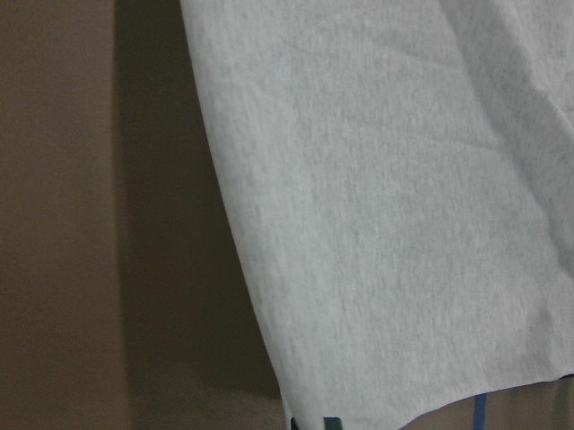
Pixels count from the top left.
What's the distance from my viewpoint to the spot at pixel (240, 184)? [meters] 0.15 m
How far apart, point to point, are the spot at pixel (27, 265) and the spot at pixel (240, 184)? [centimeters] 8 cm
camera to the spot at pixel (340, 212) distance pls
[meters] 0.20 m
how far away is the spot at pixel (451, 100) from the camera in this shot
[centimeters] 23 cm
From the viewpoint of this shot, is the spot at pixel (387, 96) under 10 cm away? No
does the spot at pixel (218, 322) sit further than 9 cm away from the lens Yes
